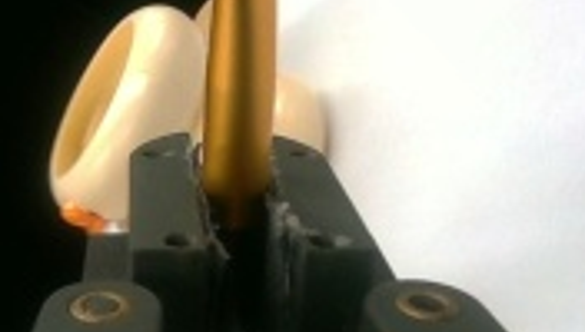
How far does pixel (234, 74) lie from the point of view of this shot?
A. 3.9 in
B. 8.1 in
A
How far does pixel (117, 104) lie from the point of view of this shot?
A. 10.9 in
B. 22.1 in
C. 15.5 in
A
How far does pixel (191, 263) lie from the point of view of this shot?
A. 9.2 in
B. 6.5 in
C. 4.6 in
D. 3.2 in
D
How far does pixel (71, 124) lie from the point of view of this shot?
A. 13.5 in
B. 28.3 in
A
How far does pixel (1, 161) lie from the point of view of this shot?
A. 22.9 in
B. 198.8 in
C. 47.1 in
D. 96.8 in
C
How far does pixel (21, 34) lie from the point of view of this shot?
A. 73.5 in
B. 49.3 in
B
